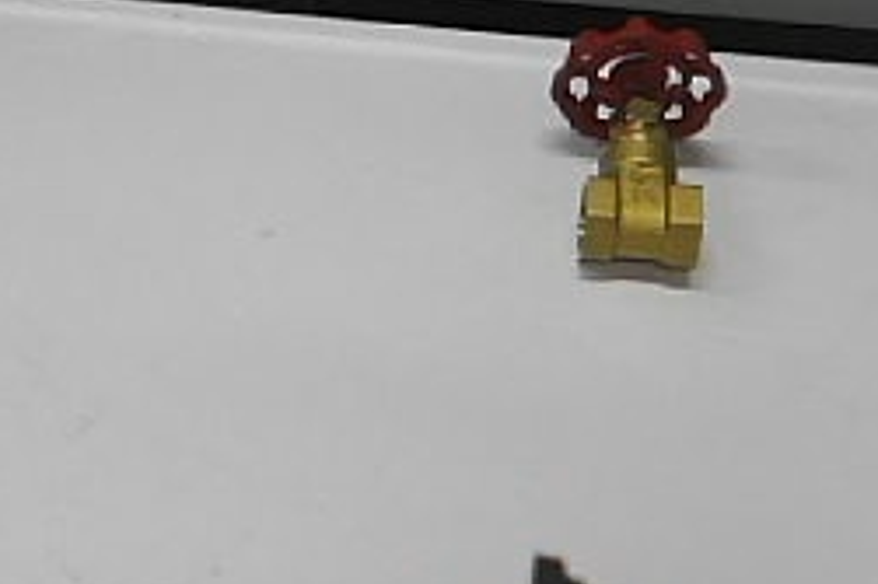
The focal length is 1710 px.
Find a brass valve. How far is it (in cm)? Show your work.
Location: (641, 85)
Edges: (626, 256), (645, 23)
Size in the image = sqrt((645 - 626)^2 + (256 - 23)^2) = 234 px
Physical size ≈ 7.0 cm
Depth = focal length * physical size / size in the image = 1710 * 7.0 / 234 = 51.2 cm
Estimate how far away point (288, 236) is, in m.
0.49
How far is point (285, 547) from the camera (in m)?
0.41
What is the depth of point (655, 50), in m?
0.50
